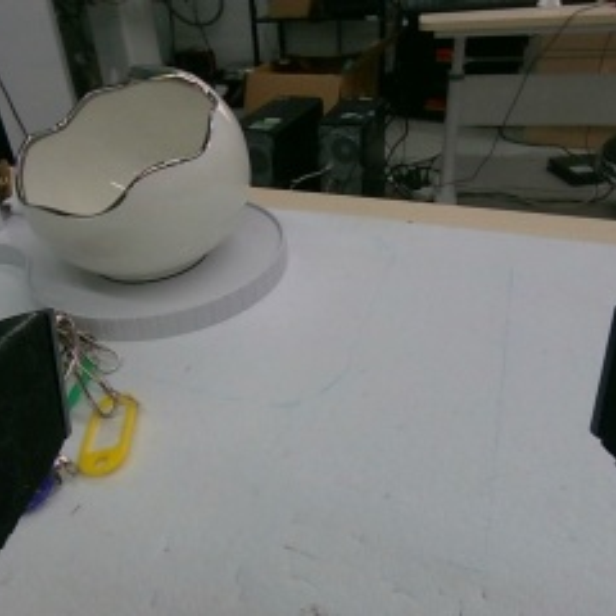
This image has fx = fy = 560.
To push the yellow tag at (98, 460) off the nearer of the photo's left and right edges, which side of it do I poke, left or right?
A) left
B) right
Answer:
B
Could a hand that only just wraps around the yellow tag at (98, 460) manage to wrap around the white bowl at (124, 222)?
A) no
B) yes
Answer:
A
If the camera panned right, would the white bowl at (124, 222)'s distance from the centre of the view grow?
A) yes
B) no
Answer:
A
